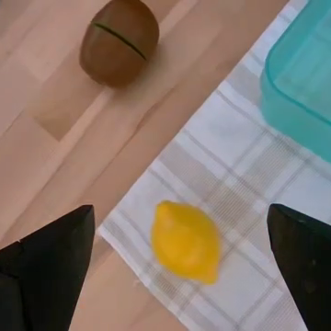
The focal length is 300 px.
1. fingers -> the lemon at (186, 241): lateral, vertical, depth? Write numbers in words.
one inch right / two inches down / two inches forward
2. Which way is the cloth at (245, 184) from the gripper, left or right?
right
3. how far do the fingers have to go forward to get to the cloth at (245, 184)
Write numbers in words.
four inches
